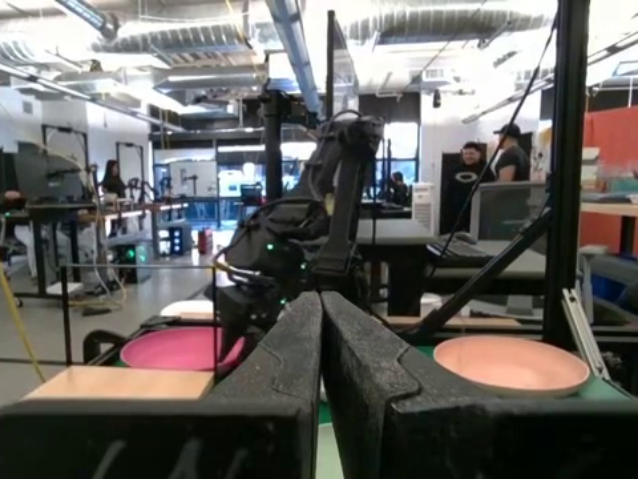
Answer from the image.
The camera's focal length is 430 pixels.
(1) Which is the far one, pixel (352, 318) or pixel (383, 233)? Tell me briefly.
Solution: That's pixel (383, 233).
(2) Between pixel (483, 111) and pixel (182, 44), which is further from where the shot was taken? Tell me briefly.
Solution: Pixel (483, 111) is further away.
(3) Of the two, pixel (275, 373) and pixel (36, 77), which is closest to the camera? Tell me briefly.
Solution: Pixel (275, 373) is closer.
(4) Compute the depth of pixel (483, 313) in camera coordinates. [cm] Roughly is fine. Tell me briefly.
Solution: Roughly 94cm from the viewpoint.
